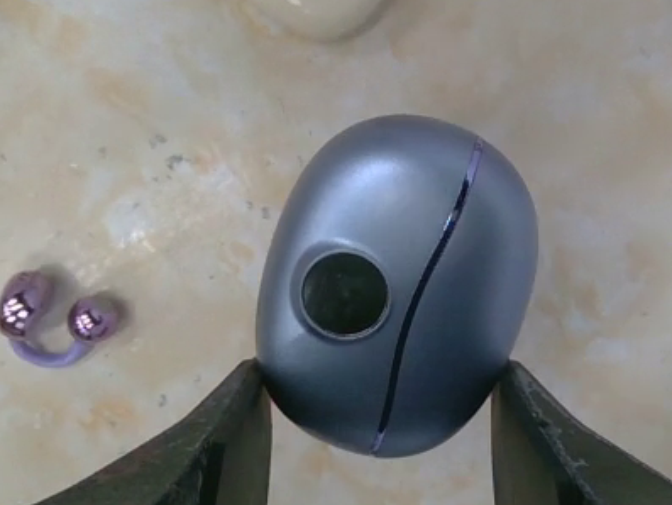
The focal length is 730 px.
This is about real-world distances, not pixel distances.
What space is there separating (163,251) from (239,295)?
0.024m

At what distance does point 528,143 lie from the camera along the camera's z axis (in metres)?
0.206

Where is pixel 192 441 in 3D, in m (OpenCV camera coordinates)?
(-0.019, 0.026, 0.101)

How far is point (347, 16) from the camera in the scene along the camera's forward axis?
0.616 feet

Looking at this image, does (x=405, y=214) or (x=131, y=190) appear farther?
(x=131, y=190)

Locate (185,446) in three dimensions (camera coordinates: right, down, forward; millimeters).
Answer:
(-20, 26, 100)

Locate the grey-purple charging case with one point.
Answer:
(395, 305)

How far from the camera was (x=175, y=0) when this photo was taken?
0.664 feet

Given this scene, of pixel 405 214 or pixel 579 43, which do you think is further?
pixel 579 43

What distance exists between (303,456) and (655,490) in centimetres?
14.3

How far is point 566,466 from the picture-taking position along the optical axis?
8.9 centimetres

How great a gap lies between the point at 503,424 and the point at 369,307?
0.104ft

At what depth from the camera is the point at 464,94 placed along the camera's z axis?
0.205 metres

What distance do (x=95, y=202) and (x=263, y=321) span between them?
3.61 inches

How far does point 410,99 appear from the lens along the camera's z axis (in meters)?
0.205

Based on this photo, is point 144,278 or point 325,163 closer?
point 325,163

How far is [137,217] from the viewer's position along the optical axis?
207mm

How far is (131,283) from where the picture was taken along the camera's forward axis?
0.682ft
